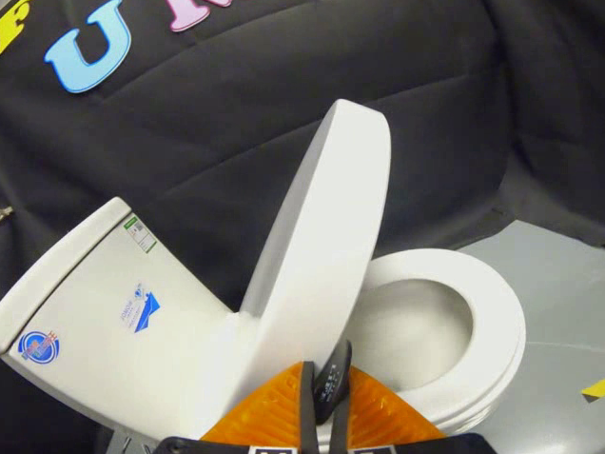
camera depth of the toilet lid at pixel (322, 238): 132 millimeters
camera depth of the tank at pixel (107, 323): 292 millimeters
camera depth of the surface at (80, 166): 737 millimeters
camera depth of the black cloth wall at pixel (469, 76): 656 millimeters
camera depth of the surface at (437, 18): 578 millimeters
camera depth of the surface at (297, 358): 133 millimeters
